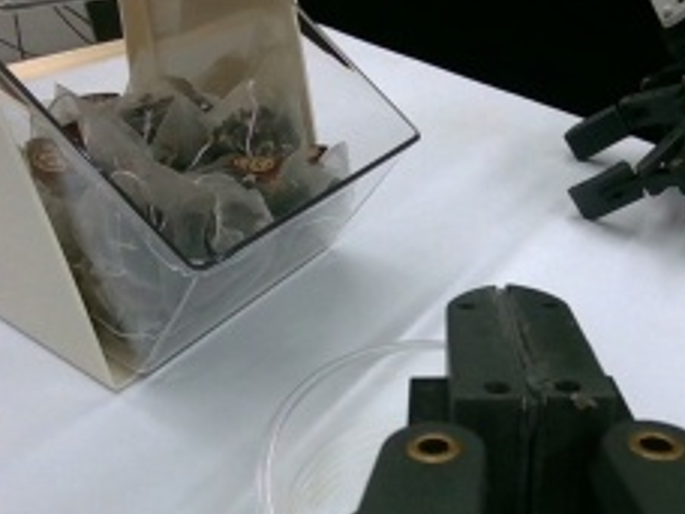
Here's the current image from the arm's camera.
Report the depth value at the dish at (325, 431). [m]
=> roughly 0.247 m
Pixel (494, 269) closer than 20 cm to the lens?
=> no
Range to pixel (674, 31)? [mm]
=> roughly 338 mm
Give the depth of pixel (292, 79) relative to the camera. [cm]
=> roughly 30.4 cm
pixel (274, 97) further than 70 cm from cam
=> no
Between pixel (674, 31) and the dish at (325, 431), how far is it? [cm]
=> roughly 28.1 cm
